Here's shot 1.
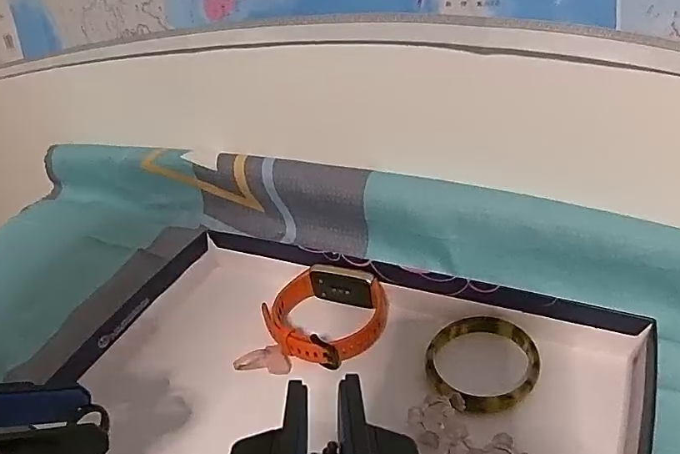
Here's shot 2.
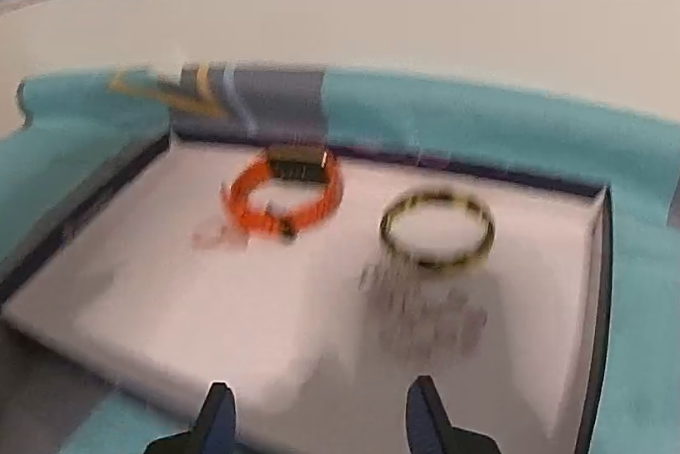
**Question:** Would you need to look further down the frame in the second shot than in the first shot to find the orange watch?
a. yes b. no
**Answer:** b.

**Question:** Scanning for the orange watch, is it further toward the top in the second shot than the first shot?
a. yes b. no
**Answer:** a.

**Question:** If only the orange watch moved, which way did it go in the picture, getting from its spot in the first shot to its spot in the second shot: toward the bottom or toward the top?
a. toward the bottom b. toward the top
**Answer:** b.

